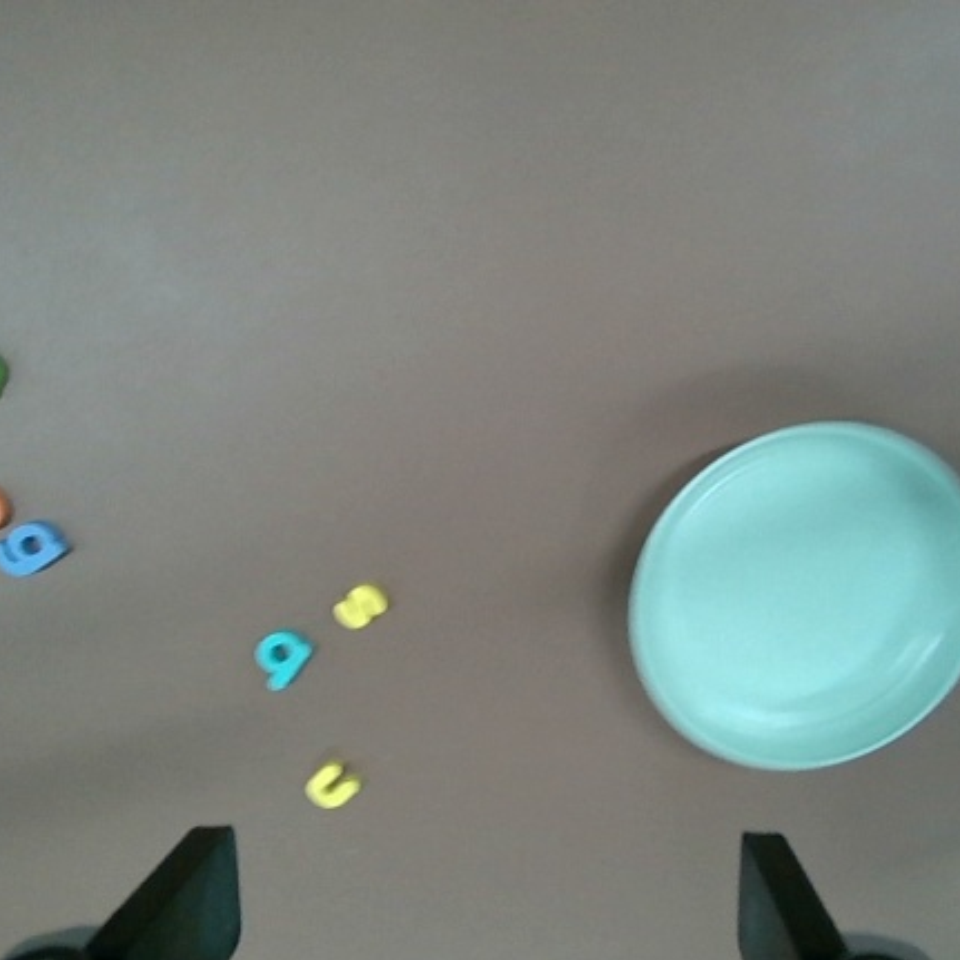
Can you confirm the blue plate located at column 807, row 611 lies to the right of the end effector? Answer yes or no.
=> Yes.
If the hand keeps moving straight where it points, how far until the fingertips are level with the blue plate located at column 807, row 611?
=> About 32.6 cm.
